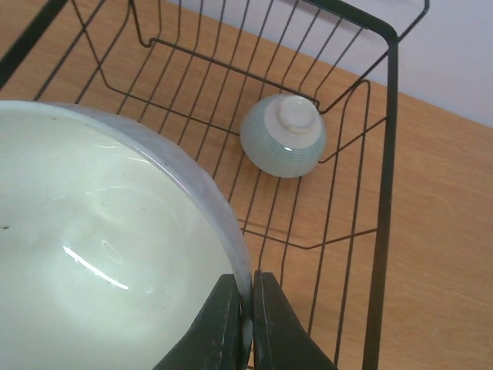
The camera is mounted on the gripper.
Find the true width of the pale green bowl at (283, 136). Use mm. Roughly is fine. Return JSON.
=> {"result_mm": 103}
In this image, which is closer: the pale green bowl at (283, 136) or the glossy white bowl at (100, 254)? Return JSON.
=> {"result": "glossy white bowl"}
